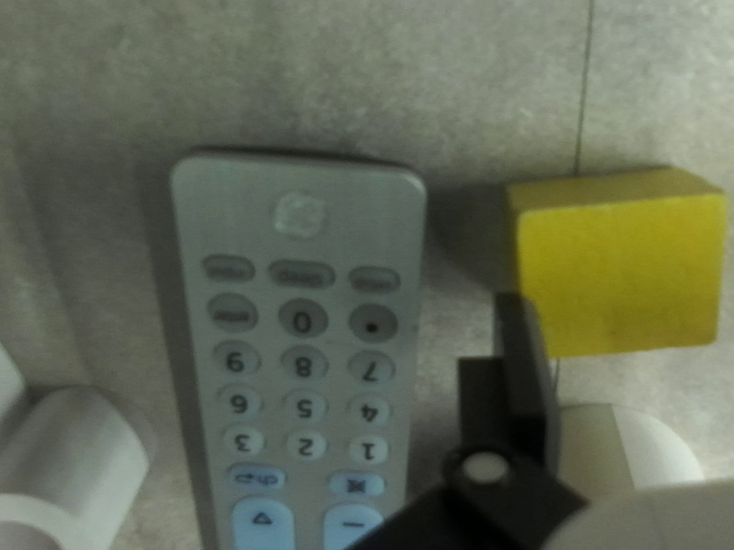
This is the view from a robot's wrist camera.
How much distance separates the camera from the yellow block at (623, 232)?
14.7 centimeters
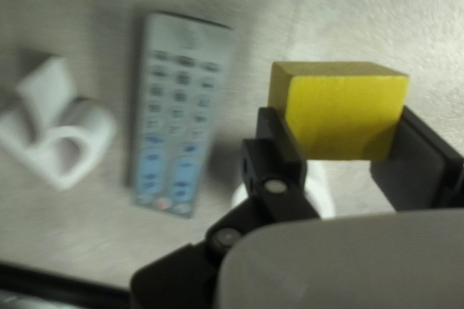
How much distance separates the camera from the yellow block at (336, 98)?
13.7 centimeters
